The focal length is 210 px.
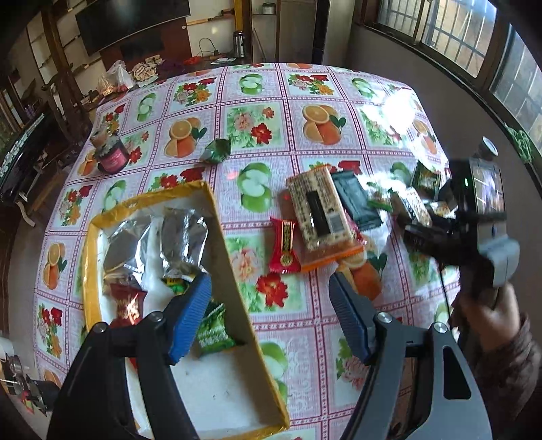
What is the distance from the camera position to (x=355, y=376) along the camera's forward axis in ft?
0.550

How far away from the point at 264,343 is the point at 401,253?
0.202m

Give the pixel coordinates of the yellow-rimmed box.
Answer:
[219,254]

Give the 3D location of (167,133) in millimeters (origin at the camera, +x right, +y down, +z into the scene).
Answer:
(-188, -167, 326)

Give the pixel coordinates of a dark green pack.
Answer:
(356, 200)

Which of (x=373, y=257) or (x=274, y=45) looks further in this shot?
(x=274, y=45)

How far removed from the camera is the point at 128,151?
325mm

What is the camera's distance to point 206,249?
0.715 ft

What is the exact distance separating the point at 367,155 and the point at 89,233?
1.399ft

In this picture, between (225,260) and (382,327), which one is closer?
(382,327)

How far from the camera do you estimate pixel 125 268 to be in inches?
7.83

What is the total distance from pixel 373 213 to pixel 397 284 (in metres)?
0.099

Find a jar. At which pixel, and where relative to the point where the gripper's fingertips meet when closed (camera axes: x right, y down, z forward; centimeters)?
(110,154), offset (-27.0, -15.2, 13.4)

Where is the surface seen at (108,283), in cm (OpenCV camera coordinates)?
(-19.6, 7.4, 19.0)

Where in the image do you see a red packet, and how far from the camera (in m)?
[285, 247], 0.222 m

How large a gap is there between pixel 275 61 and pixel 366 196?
205.8 centimetres

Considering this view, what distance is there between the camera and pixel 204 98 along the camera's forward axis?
1.100ft

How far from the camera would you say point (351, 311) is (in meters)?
0.081

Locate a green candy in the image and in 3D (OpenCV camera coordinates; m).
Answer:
[215,151], at (-0.076, -0.102, 0.275)

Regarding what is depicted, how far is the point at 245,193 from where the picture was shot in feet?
0.892

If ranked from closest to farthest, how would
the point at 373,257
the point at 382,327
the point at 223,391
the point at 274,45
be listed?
the point at 382,327 → the point at 223,391 → the point at 373,257 → the point at 274,45

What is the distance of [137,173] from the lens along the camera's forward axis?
297 mm
